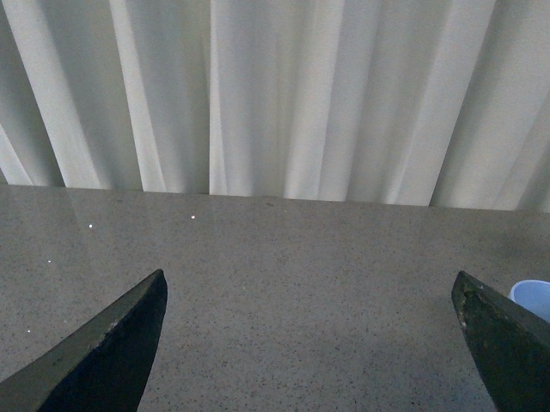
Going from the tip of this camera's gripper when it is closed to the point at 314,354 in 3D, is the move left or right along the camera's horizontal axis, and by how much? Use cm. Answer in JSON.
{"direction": "right", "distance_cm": 3.6}

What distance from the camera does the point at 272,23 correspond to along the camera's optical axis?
52.8cm

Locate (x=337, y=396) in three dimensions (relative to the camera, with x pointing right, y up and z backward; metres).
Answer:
(0.064, -0.189, -0.346)

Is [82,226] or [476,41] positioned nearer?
[476,41]

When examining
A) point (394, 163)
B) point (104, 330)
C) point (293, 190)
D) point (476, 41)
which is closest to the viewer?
point (104, 330)

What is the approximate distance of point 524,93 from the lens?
540 millimetres

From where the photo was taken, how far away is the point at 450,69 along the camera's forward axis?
52.4cm

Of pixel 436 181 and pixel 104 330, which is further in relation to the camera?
pixel 436 181

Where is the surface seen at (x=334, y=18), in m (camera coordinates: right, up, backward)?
(0.086, 0.278, -0.490)

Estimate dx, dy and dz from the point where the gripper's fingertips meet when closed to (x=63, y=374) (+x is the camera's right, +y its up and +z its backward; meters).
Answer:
(-0.047, -0.008, 0.041)

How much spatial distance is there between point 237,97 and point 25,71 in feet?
1.259

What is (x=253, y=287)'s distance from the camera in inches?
18.80

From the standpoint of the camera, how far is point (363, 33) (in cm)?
51.3

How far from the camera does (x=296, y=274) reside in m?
0.504

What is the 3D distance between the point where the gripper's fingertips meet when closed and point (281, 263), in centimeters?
42.4

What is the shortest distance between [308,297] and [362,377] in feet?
0.413

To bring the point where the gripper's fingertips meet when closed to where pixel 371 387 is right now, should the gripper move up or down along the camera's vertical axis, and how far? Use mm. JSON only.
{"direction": "down", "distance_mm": 163}

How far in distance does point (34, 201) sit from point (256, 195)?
0.430 metres

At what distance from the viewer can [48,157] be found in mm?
694

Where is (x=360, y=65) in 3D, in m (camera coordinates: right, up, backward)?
(0.136, 0.231, -0.542)

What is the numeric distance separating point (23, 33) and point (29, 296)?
0.400 m

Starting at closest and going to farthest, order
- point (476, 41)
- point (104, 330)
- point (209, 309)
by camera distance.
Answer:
point (104, 330)
point (209, 309)
point (476, 41)

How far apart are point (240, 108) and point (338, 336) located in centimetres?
39.3

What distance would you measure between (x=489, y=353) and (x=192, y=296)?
414 millimetres

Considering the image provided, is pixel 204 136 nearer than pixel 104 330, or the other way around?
pixel 104 330

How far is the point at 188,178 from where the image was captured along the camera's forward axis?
27.77 inches

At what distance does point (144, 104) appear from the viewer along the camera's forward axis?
572mm
